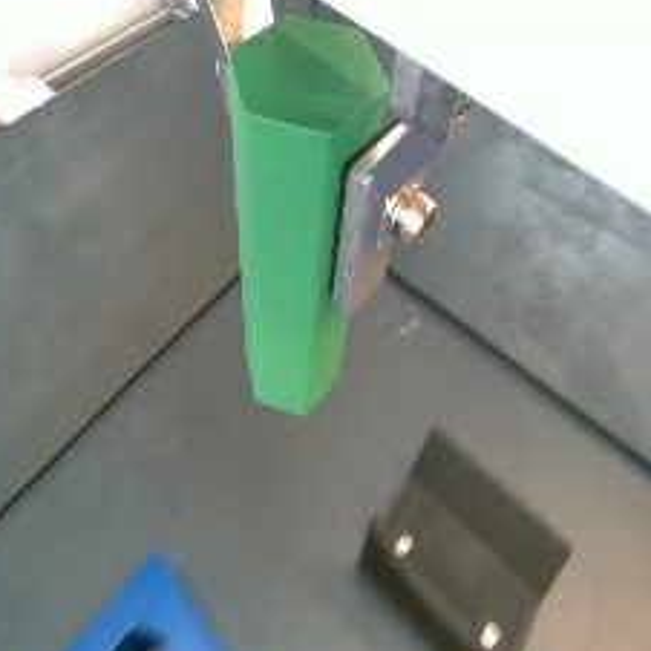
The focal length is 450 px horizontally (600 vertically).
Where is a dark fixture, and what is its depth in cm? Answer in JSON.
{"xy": [465, 554], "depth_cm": 36.5}
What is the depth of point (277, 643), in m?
0.34
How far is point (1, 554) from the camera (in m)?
0.38
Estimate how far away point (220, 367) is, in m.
0.47
